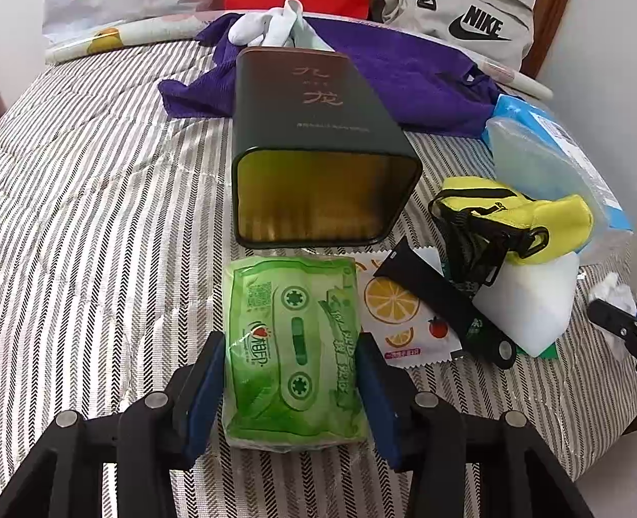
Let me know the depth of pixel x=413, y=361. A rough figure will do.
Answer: Depth: 14 cm.
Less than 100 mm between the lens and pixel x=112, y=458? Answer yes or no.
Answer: yes
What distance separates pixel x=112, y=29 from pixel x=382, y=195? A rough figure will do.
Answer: Approximately 41 cm.
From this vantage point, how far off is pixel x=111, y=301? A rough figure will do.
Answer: Pixel x=111, y=301 sits about 13 cm away.
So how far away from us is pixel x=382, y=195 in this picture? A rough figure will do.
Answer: Its depth is about 14 cm.
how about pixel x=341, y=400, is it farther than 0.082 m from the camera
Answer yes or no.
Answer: yes
